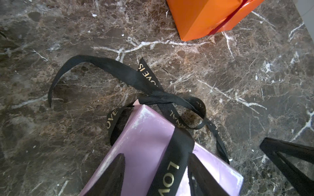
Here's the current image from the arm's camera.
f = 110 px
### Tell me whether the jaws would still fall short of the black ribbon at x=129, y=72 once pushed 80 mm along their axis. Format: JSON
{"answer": true}

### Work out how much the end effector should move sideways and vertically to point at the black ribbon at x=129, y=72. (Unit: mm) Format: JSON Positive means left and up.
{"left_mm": 43, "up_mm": 40}

